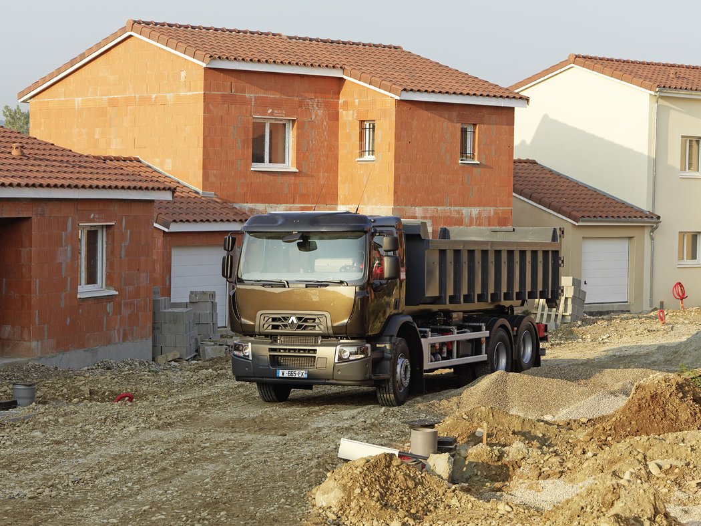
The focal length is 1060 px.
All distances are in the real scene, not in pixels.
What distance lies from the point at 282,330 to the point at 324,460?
3578 mm

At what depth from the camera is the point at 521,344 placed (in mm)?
18641

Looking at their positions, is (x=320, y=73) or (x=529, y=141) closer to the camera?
(x=320, y=73)

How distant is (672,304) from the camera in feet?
114

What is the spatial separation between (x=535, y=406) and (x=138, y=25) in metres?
17.7

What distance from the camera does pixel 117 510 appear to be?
9.17 m

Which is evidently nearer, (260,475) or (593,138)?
(260,475)

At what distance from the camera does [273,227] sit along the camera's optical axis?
14.5 metres

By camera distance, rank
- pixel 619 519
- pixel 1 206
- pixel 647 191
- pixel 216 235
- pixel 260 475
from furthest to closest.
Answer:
pixel 647 191 → pixel 216 235 → pixel 1 206 → pixel 260 475 → pixel 619 519

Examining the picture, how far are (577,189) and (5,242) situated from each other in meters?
22.1

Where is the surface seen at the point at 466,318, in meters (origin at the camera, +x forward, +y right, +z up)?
(17.55, 1.93, -0.91)

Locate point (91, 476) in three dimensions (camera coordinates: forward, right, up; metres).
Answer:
(10.44, -2.56, -2.11)

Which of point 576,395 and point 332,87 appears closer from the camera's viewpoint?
point 576,395

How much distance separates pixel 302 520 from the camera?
891 cm

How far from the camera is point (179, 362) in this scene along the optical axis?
2055cm

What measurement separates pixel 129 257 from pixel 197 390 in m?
4.38

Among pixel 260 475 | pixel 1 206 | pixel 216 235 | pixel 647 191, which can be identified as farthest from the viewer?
pixel 647 191

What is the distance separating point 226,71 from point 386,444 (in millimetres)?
16619

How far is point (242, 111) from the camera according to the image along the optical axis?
27188 millimetres

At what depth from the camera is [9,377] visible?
16469 mm

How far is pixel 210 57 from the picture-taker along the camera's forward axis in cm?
2608

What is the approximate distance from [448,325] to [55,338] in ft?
22.0

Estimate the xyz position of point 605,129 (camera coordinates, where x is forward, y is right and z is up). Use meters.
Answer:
(35.41, 8.55, 4.48)
